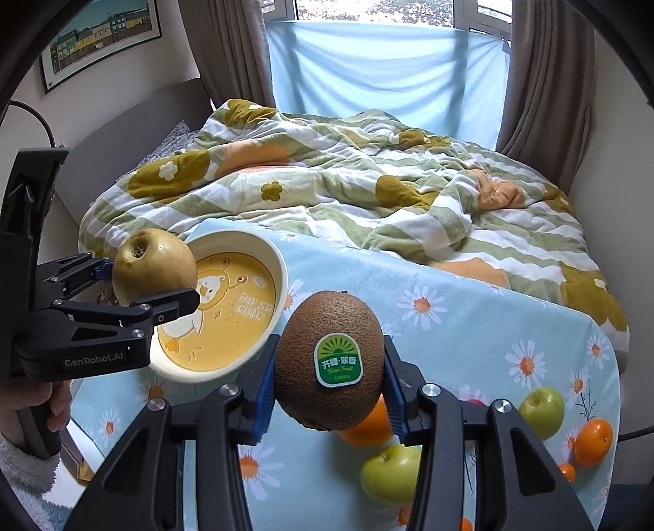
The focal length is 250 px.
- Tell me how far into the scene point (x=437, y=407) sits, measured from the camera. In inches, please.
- 2.6 inches or so.
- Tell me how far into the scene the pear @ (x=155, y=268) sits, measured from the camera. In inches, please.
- 5.4 inches or so.
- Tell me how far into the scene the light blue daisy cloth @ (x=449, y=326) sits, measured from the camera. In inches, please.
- 9.5 inches or so.
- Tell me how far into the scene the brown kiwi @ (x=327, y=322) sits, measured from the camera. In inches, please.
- 3.9 inches or so.
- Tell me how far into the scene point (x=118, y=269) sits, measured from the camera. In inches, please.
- 5.1 inches or so.
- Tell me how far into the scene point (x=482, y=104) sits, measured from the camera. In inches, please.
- 35.0 inches or so.
